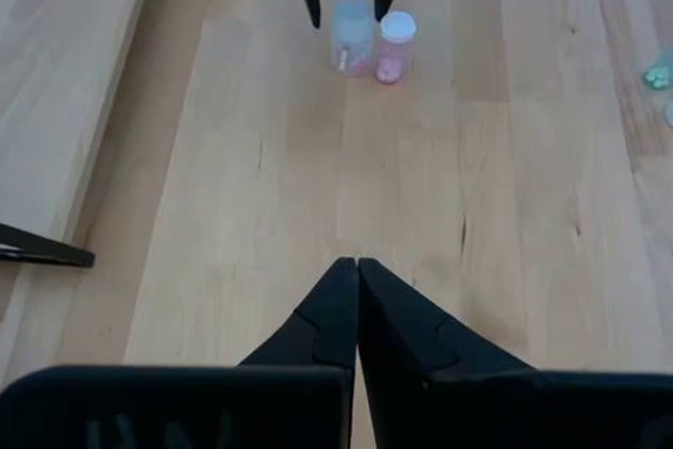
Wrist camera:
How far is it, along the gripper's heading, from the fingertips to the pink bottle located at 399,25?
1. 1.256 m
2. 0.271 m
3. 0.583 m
2. 0.271 m
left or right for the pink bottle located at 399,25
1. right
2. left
1. right
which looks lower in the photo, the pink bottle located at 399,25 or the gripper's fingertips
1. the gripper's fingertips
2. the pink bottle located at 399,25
1. the gripper's fingertips
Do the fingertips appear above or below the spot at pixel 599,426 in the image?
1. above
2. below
1. above
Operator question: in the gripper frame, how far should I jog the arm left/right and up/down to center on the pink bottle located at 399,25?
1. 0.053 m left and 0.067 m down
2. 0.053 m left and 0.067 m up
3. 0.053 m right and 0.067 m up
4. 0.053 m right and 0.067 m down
3. 0.053 m right and 0.067 m up
